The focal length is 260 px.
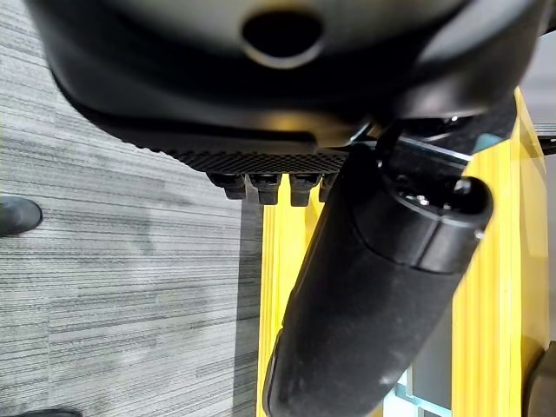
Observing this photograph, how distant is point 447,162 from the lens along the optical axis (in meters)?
0.060

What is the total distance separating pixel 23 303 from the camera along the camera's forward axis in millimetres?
460

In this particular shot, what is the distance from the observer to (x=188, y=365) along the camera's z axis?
0.641m

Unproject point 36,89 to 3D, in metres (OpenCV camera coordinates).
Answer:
(-0.468, -0.241, 0.477)

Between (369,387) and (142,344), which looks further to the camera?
(142,344)

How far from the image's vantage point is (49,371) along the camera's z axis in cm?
47.7

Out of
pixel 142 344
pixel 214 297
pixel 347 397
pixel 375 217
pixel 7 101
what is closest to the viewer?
pixel 375 217

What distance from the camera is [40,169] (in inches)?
18.90

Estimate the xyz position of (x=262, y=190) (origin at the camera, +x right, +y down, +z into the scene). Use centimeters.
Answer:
(-2.0, -2.2, 19.3)

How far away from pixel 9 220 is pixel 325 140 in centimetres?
59.2

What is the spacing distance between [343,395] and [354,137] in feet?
0.250

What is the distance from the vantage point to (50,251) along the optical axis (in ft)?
1.597

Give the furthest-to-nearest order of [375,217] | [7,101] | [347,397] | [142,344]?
[142,344]
[7,101]
[347,397]
[375,217]

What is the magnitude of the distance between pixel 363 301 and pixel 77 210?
0.622 meters

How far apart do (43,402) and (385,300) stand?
0.697 metres

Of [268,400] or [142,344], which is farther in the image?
[142,344]

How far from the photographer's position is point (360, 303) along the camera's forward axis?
0.068m

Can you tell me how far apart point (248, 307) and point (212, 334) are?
119 mm

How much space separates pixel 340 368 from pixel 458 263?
45mm

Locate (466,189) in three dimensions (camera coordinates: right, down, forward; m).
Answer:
(0.043, -0.007, 0.064)

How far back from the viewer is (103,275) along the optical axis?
1.764ft

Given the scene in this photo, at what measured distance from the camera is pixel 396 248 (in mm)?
60

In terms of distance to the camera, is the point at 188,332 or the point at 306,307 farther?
the point at 188,332
